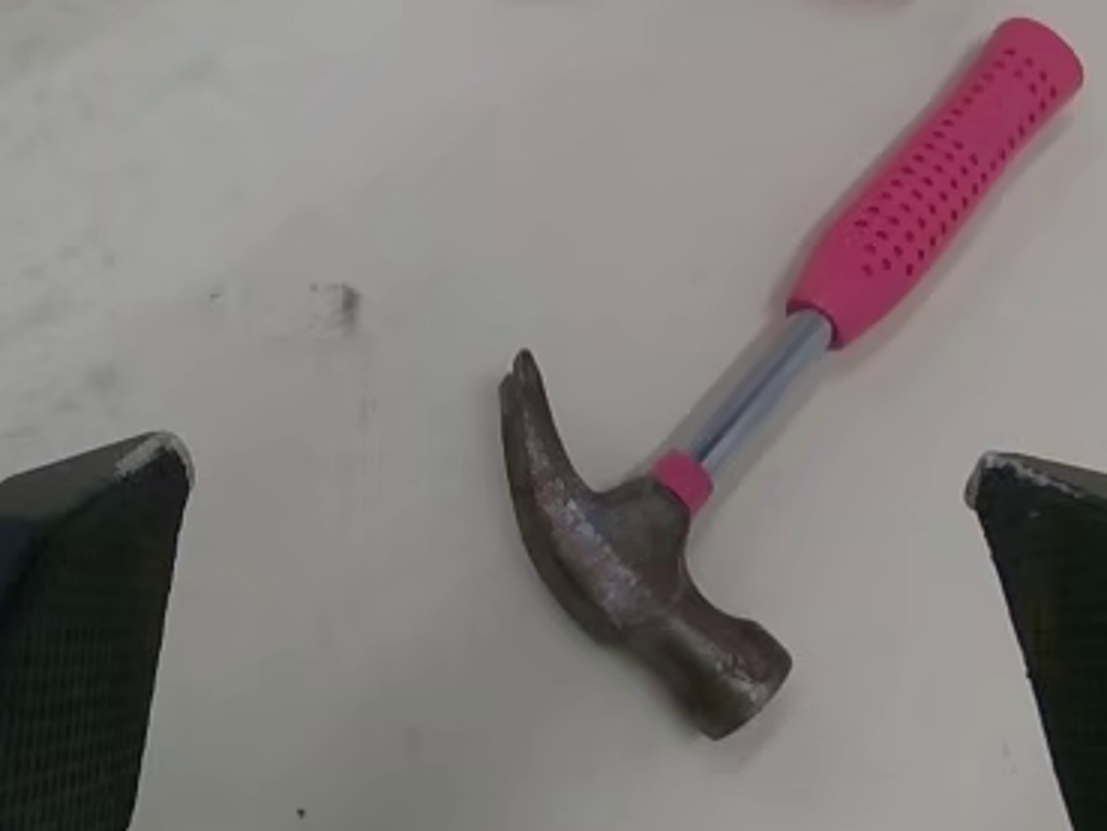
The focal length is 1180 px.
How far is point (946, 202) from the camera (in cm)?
24.1
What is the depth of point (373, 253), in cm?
22.6
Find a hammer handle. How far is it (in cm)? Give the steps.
Pixel: (889, 238)
Edge pixels: (897, 151), (971, 212)
Span in the image = √((971 − 897)² + (212 − 151)²) = 96 px
Actual span ≈ 2.0 cm
Distance from the camera = focal length × actual span / span in the image = 1180 × 2.0 / 96 = 24.6 cm
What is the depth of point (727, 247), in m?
0.241
